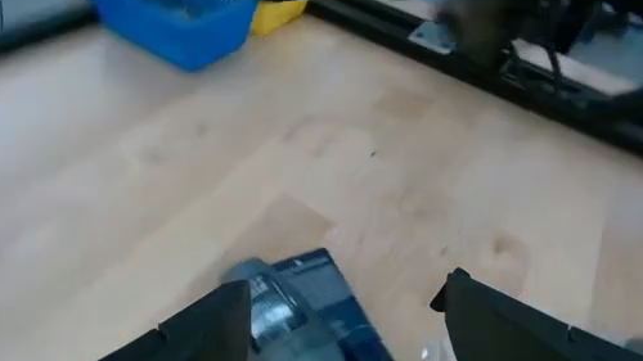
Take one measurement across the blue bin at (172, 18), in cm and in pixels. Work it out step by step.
True size ≈ 14.5 cm
Edge pixels: (107, 26), (248, 26)
Apparent size = 248 − 107 = 141 px
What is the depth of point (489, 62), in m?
0.465
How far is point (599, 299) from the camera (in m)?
0.301
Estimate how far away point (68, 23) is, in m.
0.424
